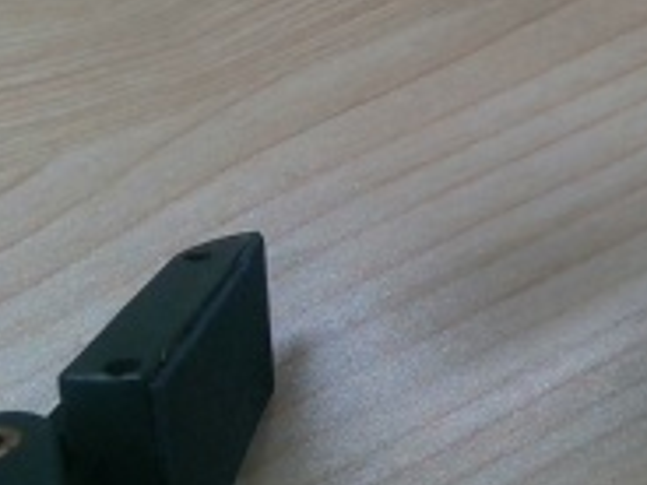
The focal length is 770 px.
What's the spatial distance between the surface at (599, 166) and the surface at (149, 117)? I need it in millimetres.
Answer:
76 millimetres.
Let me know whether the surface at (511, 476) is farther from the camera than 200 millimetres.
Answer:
Nope.
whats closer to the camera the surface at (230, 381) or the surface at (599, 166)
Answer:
The surface at (230, 381).
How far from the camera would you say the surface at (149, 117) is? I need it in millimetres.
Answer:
135 millimetres.
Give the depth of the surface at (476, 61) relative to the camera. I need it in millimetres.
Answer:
133 millimetres.
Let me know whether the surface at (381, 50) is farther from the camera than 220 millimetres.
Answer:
Nope.
